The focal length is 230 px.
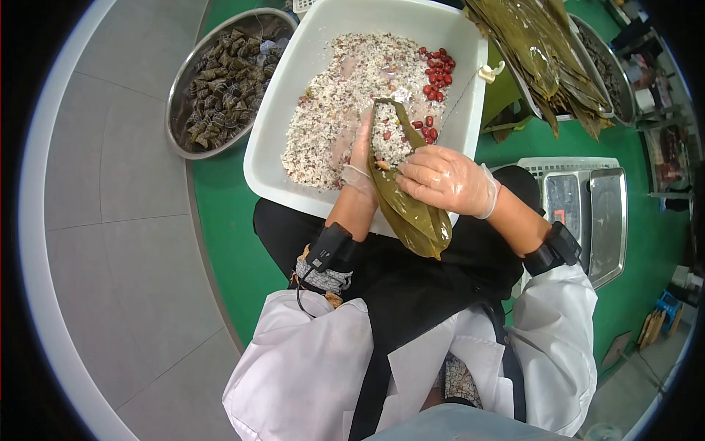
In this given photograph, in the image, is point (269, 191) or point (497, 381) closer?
point (497, 381)

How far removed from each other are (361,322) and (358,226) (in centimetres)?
13.5

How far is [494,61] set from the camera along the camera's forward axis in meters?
0.32

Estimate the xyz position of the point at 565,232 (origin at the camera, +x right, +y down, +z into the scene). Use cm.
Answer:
(25.6, 1.8, 20.4)

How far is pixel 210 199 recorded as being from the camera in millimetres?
934

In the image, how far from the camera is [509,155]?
781 millimetres

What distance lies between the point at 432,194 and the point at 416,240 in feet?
0.21

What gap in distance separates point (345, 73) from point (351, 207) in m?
0.40

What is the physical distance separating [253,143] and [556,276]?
55.1cm

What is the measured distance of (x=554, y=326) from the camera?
15.6 centimetres

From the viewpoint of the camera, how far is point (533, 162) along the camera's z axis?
1.518 feet

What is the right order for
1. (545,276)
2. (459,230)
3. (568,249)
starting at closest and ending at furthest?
1. (568,249)
2. (545,276)
3. (459,230)

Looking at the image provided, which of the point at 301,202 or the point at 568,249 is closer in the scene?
the point at 568,249

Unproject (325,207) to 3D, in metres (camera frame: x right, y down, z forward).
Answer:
(-0.067, -0.018, 0.372)

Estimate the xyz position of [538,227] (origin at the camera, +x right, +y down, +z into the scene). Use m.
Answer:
(0.243, 0.013, 0.249)

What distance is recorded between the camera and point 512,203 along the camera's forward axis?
0.26 metres

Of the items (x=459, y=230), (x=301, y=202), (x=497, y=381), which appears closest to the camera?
(x=497, y=381)

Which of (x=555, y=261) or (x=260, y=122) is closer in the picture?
(x=555, y=261)

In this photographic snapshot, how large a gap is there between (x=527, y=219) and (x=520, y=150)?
0.75 meters

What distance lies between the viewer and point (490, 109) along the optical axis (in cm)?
58.1

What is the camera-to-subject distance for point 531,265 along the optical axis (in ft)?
0.88

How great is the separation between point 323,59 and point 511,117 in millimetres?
788

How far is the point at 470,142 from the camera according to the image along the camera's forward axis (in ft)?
1.12
